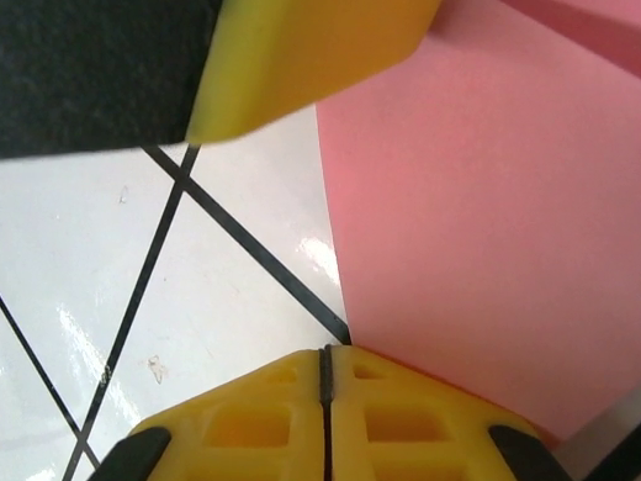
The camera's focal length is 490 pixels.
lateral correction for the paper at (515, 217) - Right.
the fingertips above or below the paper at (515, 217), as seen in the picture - Below.
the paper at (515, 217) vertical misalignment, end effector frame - 0.037 m up.
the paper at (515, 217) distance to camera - 0.074 m.
